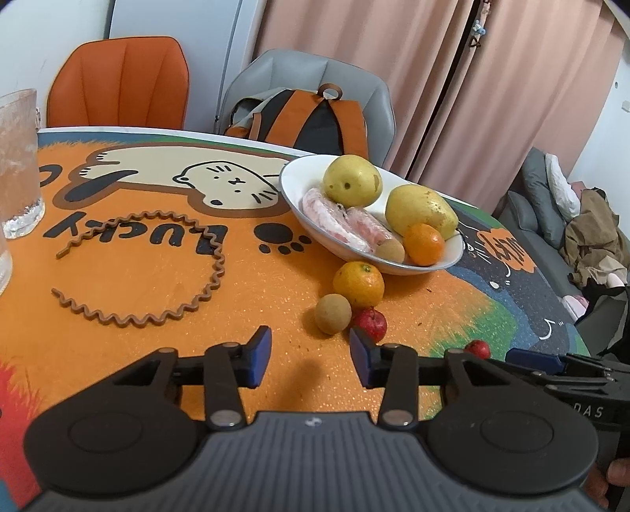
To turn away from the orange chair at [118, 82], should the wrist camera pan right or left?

Right

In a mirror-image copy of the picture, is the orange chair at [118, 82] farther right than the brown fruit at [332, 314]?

Yes

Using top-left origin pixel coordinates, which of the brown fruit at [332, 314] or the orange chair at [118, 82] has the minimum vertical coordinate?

The orange chair

